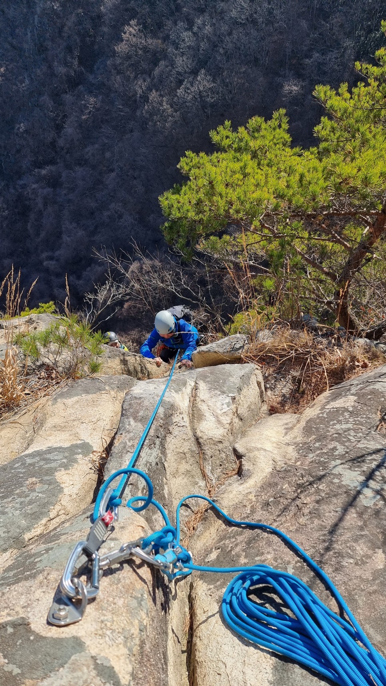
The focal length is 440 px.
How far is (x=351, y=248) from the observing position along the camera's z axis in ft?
13.7

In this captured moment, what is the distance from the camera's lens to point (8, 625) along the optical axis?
3.68ft

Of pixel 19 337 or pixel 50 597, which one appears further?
pixel 19 337

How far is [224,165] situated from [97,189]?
17.2m

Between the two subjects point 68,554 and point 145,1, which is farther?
point 145,1

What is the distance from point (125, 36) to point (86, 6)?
3.57 m

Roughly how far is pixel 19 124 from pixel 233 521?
24.7 m

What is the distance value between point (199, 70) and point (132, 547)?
20.3 metres

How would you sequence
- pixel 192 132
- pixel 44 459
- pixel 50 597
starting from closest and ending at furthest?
pixel 50 597 → pixel 44 459 → pixel 192 132

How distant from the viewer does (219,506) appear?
203cm

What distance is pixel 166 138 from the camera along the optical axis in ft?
59.7

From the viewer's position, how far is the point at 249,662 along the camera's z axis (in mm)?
1354

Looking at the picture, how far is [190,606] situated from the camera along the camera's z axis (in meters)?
1.64

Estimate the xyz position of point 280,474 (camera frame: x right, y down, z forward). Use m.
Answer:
(0.41, 0.61, 2.06)

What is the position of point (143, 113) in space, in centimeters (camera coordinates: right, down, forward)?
(-210, -974, 1875)

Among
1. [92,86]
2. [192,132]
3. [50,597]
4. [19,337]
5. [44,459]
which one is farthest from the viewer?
[92,86]

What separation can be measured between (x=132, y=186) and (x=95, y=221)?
2255 millimetres

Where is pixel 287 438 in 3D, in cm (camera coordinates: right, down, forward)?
(50, 51, 236)

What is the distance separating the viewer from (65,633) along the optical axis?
1113 millimetres

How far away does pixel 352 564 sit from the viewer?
159 cm

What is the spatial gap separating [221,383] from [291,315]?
3.88ft

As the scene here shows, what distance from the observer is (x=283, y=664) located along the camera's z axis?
133cm

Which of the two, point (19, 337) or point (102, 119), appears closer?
point (19, 337)
